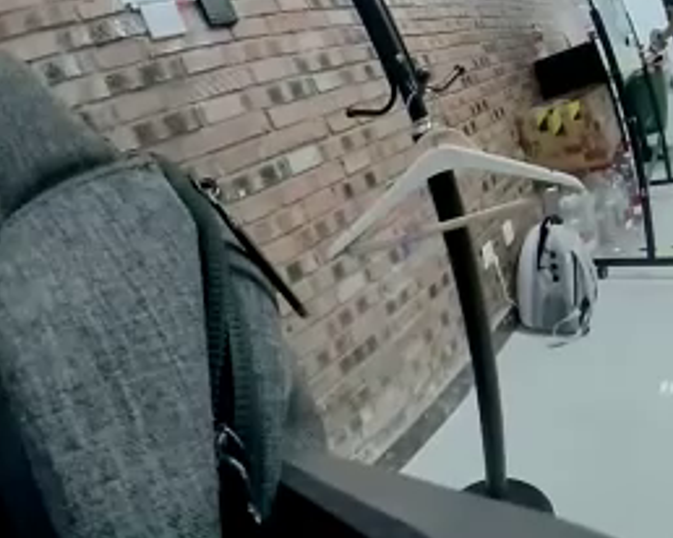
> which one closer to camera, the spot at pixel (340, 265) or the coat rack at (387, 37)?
coat rack at (387, 37)
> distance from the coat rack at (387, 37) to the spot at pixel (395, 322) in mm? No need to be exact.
809
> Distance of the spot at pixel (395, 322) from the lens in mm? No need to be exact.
1240
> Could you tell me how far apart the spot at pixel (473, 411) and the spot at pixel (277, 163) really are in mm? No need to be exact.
1128
